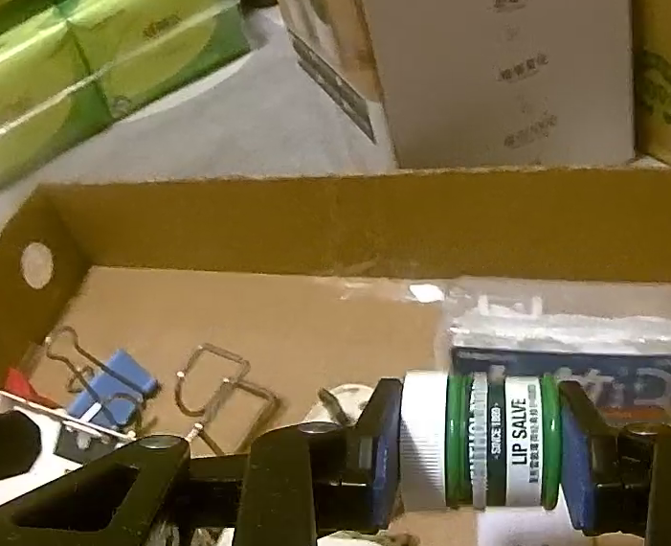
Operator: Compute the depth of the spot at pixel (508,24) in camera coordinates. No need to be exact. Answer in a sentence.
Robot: The spot at pixel (508,24) is at a depth of 11 inches.
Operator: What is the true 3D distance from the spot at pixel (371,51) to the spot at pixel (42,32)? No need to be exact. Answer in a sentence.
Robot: The straight-line distance between the spot at pixel (371,51) and the spot at pixel (42,32) is 13 inches.
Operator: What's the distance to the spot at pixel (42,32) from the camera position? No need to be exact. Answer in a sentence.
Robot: Measured from the camera, the spot at pixel (42,32) is 19 inches away.
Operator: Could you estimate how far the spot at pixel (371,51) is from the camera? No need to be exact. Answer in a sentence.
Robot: The spot at pixel (371,51) lies at roughly 10 inches from the camera.
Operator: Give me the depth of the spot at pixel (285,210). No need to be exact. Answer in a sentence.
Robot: From where the picture was taken, the spot at pixel (285,210) is about 13 inches away.
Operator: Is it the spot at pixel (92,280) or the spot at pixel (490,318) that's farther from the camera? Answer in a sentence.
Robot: Ranking the spot at pixel (92,280) and the spot at pixel (490,318) by depth, the farther comes out as the spot at pixel (92,280).
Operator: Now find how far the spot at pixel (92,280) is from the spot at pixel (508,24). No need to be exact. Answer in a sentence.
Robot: The real-world distance between the spot at pixel (508,24) and the spot at pixel (92,280) is approximately 10 inches.
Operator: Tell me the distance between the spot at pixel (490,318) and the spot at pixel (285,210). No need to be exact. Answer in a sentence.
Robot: As the crow flies, the spot at pixel (490,318) to the spot at pixel (285,210) is 5 inches.
